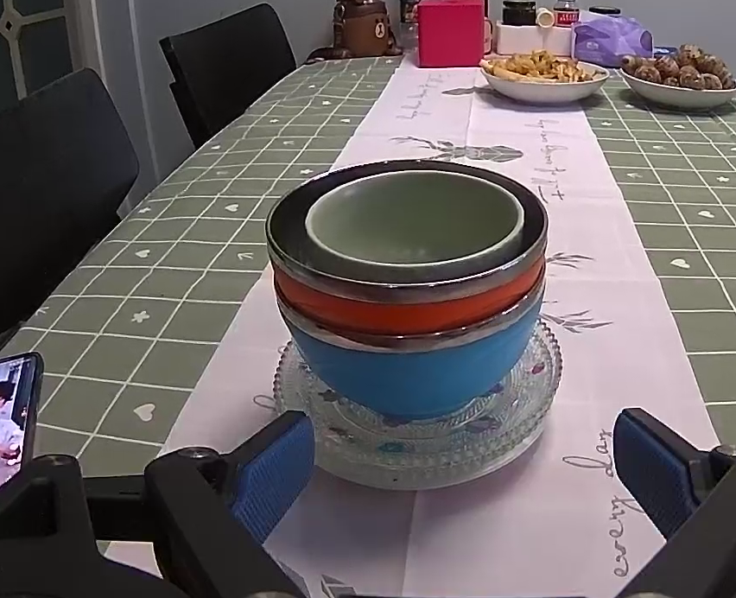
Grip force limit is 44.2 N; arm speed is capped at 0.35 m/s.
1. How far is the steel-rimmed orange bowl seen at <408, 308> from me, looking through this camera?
approximately 0.255m
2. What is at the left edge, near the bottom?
A phone with its screen on
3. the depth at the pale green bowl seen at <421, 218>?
approximately 0.320m
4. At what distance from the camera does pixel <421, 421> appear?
approximately 0.306m
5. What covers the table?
A green checked tablecloth and white runner
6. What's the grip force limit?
44.2 N
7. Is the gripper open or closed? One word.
Open
